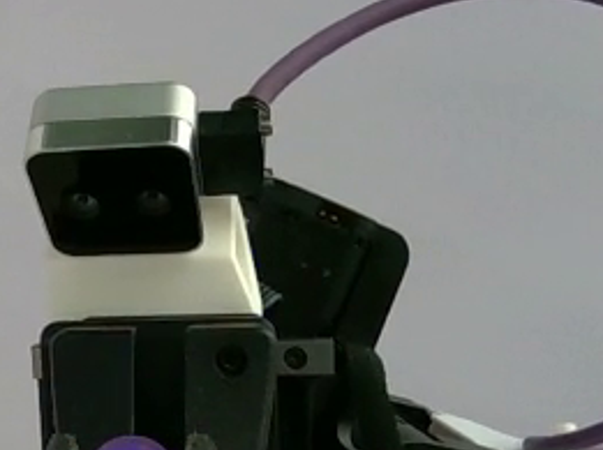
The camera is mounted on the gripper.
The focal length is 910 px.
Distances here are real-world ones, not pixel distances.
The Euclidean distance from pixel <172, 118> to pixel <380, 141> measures 0.62 m.
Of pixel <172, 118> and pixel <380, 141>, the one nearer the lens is pixel <172, 118>.
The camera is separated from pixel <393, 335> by 0.81 m.
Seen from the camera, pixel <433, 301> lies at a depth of 0.80 m.
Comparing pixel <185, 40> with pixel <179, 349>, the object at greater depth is pixel <185, 40>.
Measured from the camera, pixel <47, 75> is 0.89 m away.
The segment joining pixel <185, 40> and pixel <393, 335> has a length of 0.33 m.
